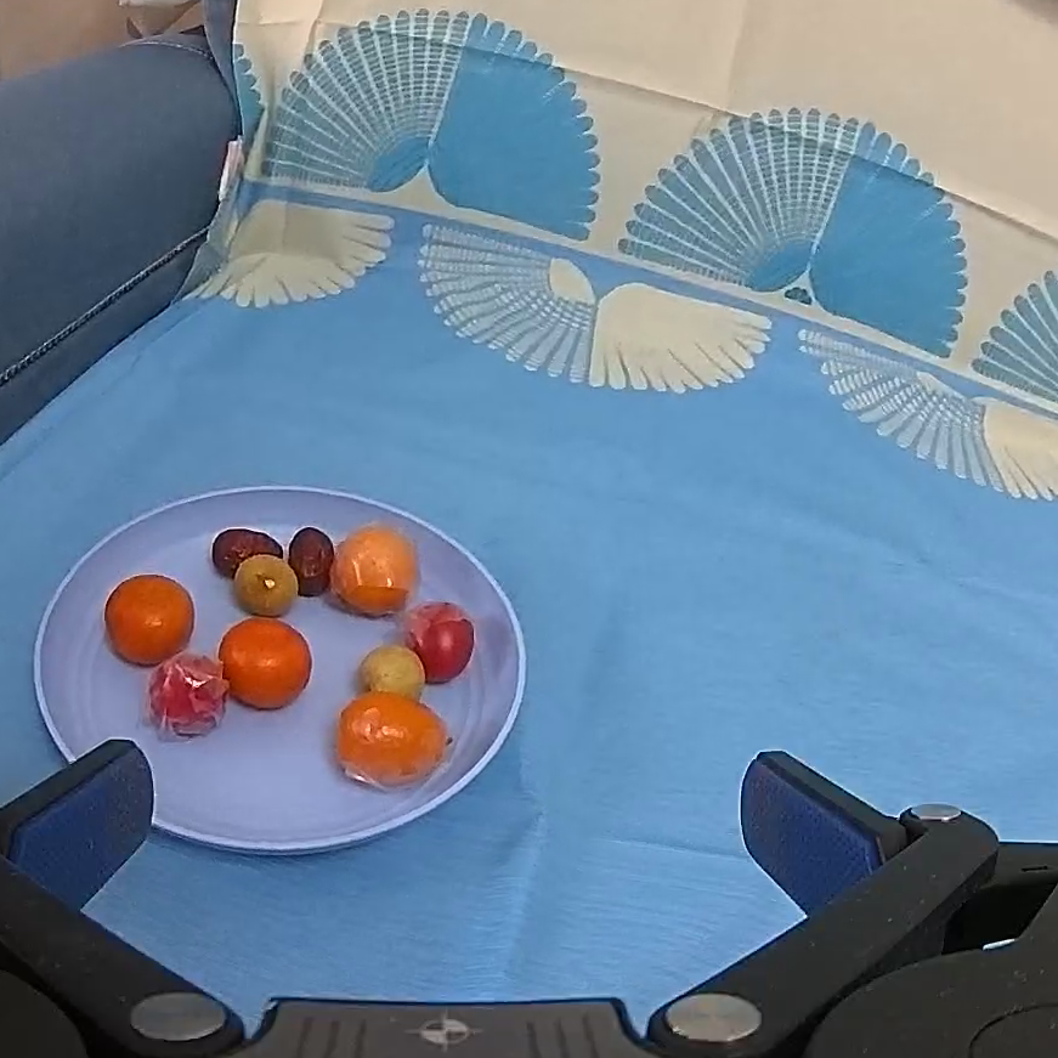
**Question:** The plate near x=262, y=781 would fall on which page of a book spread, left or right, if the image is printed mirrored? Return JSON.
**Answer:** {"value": "right"}

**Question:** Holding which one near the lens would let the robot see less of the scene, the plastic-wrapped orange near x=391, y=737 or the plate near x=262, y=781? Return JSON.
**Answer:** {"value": "the plate"}

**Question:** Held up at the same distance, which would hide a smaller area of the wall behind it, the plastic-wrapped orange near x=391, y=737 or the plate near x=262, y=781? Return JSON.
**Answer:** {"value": "the plastic-wrapped orange"}

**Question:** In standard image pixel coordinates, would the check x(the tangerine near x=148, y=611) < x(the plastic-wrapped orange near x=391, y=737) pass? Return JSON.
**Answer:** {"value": "yes"}

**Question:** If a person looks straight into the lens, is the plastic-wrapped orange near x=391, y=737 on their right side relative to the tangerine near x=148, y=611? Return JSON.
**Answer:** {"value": "no"}

